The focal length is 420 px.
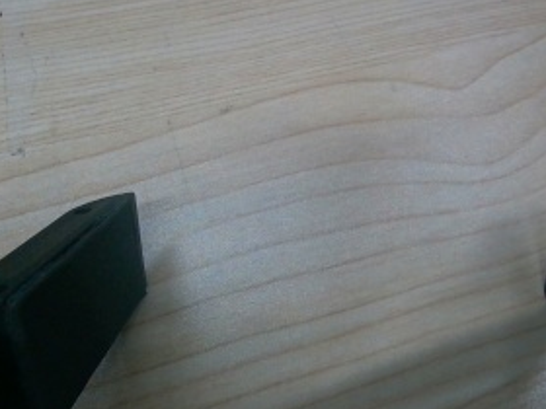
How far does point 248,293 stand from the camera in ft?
0.327

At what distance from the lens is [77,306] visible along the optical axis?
2.75 inches

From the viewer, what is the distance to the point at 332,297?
3.84 inches

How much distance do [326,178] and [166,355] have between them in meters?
0.057

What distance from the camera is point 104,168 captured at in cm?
11.6

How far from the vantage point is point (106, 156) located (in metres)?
0.117

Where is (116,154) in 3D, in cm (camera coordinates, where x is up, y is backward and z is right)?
(1.3, -11.7, -4.2)

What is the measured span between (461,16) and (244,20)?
0.227 feet

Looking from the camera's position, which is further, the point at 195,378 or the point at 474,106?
the point at 474,106

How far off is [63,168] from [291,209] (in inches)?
2.44

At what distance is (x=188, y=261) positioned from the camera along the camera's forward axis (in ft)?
0.341

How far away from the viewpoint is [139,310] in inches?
3.93

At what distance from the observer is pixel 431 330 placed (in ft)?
0.305

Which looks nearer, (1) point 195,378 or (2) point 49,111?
(1) point 195,378

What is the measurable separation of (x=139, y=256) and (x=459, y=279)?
0.235 feet

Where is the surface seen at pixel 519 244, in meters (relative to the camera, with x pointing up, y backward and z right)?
(-0.010, -0.099, 0.061)

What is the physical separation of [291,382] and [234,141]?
63 millimetres

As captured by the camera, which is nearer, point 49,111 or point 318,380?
point 318,380

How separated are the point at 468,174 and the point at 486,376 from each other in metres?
0.050

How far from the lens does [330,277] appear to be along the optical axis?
10.0 cm

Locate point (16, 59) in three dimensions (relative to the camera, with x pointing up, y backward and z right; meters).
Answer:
(0.044, -0.134, -0.078)
